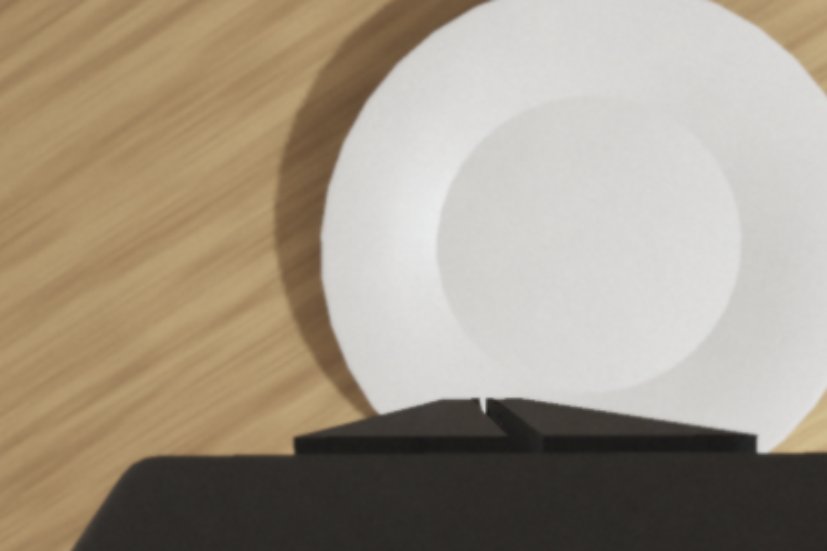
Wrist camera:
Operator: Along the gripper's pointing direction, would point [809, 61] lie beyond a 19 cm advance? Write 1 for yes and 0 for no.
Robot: 1
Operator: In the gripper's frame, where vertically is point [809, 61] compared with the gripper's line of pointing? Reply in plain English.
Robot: Move 5.5 cm up.
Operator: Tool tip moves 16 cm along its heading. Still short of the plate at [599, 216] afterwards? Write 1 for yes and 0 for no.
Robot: 1
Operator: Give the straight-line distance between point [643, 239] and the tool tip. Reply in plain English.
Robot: 31.1 cm, roughly.
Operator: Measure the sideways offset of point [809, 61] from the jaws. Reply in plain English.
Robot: 16.8 cm to the right to line up with point [809, 61].
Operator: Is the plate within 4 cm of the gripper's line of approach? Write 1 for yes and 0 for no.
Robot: 0
